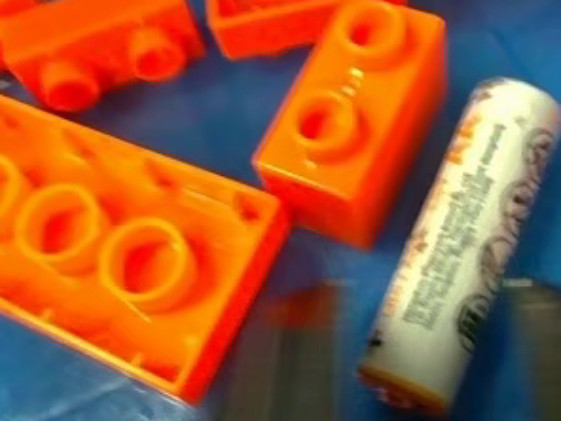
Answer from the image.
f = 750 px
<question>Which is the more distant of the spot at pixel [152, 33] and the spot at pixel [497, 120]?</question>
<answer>The spot at pixel [152, 33].</answer>
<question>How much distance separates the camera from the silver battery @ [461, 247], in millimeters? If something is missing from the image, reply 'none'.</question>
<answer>104 mm.</answer>
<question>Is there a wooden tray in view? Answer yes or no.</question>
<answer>No.</answer>
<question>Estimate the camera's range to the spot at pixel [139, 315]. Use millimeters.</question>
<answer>107 mm.</answer>
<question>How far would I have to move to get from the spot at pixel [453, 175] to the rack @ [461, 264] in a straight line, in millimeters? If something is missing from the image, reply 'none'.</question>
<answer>none</answer>
